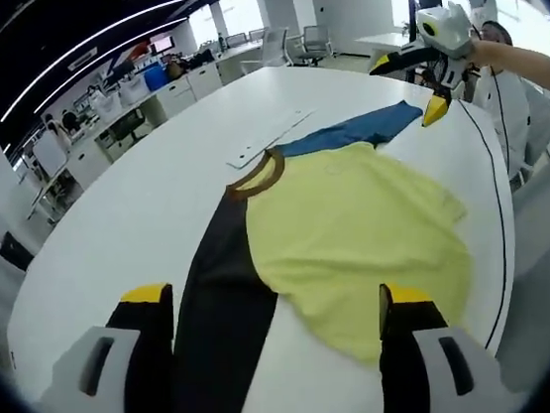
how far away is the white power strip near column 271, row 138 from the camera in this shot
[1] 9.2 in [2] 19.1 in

2

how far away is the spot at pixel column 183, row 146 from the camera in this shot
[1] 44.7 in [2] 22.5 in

2

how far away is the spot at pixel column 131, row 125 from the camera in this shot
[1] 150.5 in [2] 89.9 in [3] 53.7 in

2

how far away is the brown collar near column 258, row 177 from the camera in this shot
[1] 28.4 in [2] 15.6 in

2

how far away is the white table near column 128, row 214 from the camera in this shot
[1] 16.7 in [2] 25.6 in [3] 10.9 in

1

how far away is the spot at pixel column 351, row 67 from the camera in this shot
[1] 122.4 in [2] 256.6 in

1

